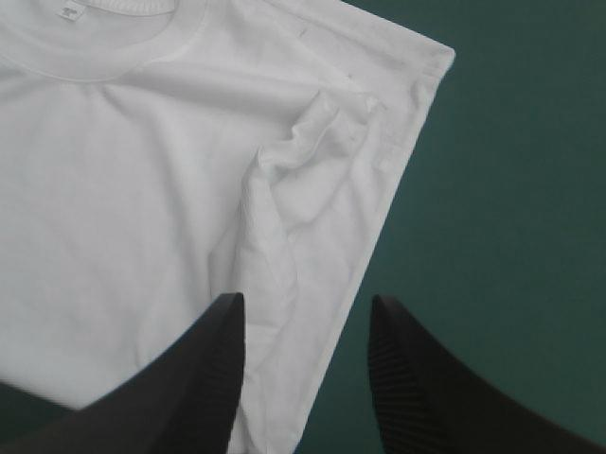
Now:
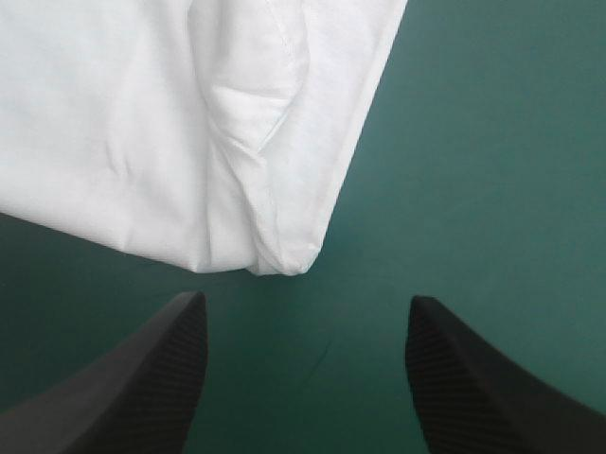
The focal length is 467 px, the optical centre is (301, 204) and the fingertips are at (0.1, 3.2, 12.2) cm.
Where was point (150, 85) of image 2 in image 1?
[174, 303]
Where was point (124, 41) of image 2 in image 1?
[158, 269]
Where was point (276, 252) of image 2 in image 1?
[262, 448]
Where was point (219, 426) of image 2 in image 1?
out of view
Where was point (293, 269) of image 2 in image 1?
out of view
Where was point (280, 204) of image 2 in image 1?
[270, 401]
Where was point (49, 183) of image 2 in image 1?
[87, 376]
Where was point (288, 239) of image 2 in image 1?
[274, 431]
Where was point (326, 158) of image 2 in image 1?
[308, 362]
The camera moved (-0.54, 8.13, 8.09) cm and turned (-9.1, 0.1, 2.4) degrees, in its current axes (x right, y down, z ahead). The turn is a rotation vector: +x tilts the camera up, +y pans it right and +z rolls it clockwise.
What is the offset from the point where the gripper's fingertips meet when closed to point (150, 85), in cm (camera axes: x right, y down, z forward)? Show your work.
In image 1: (174, 303)
Lens distortion: small
With the camera's turn undone = (174, 303) rotated by (9.1, -0.1, -2.4) degrees = (178, 233)
Disparity in y = 233 - 85 = 148 px
Pixels from centre = 233 - 204 = 29 px
Depth = (focal length * move down - pixels from centre * move ahead) / disparity = (467 * 8.13 - 29 * 8.09) / 148 = (3796.71 - 234.61) / 148 = 3562.1 / 148 = 24.1 cm
Right of the camera = (x - centre x) * depth / focal length = (150 - 301) * 24.1 / 467 = -7.8 cm
Down from the camera = (y - centre y) * depth / focal length = (85 - 204) * 24.1 / 467 = -6.1 cm
Offset = (right, down, depth) - fingertips = (-7.8, -6.1, 24.1) - (0.1, 3.2, 12.2) = (-7.9, -9.3, 11.9) cm
If I closed now, would that point be between the fingertips? no
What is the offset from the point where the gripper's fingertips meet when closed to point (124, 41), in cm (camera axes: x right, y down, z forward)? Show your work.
In image 1: (158, 269)
Lens distortion: small
With the camera's turn undone = (158, 269) rotated by (9.1, -0.1, -2.4) degrees = (160, 200)
Disparity in y = 200 - 41 = 159 px
Pixels from centre = 200 - 204 = -4 px
Depth = (focal length * move down - pixels from centre * move ahead) / disparity = (467 * 8.13 - (-4) * 8.09) / 159 = (3796.71 - (-32.36)) / 159 = 3829.07 / 159 = 24.1 cm
Right of the camera = (x - centre x) * depth / focal length = (124 - 301) * 24.1 / 467 = -9.1 cm
Down from the camera = (y - centre y) * depth / focal length = (41 - 204) * 24.1 / 467 = -8.4 cm
Offset = (right, down, depth) - fingertips = (-9.1, -8.4, 24.1) - (0.1, 3.2, 12.2) = (-9.2, -11.6, 11.9) cm
If I closed now, would that point be between the fingertips? no
